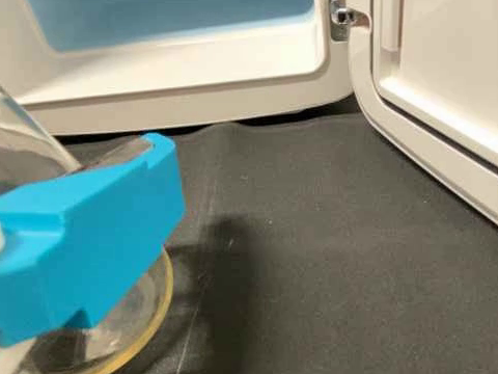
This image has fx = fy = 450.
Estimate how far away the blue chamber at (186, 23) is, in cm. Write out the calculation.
True size ≈ 19.3 cm
Edge pixels: (38, 23), (285, 23)
Apparent size = 285 - 38 = 247 px
Distance from the camera = focal length · true size / apparent size = 450 · 19.3 / 247 = 35.2 cm
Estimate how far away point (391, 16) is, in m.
0.212
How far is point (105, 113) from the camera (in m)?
0.302
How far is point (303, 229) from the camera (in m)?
0.219
